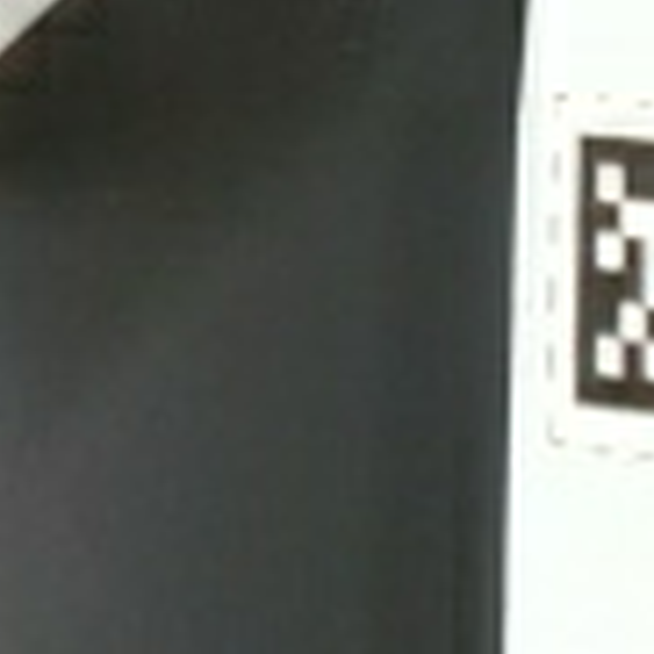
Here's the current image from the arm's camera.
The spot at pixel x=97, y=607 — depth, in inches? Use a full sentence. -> The range from the camera to the spot at pixel x=97, y=607 is 5.9 inches.
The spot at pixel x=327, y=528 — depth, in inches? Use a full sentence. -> The range from the camera to the spot at pixel x=327, y=528 is 5.9 inches.
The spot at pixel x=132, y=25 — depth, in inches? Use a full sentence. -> The range from the camera to the spot at pixel x=132, y=25 is 6.9 inches.
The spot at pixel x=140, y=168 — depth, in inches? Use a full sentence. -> The range from the camera to the spot at pixel x=140, y=168 is 6.6 inches.
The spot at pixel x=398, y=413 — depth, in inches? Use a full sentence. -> The range from the camera to the spot at pixel x=398, y=413 is 6.1 inches.
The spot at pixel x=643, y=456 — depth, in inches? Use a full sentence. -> The range from the camera to the spot at pixel x=643, y=456 is 4.6 inches.
